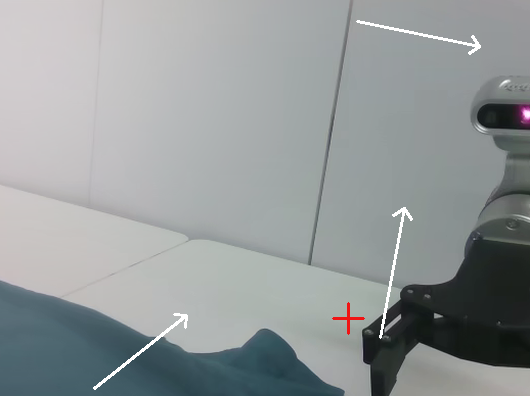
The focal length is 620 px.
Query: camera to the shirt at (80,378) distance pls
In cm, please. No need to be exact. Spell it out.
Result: fifty centimetres
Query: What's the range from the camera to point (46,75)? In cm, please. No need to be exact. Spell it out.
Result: one hundred centimetres
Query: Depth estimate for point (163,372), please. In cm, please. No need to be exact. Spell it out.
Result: fifty-one centimetres
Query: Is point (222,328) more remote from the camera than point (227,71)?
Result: no
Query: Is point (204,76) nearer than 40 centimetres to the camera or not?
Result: no
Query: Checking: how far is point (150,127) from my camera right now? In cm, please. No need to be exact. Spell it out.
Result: ninety-six centimetres
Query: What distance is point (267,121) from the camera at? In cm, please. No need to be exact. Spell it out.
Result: eighty-nine centimetres
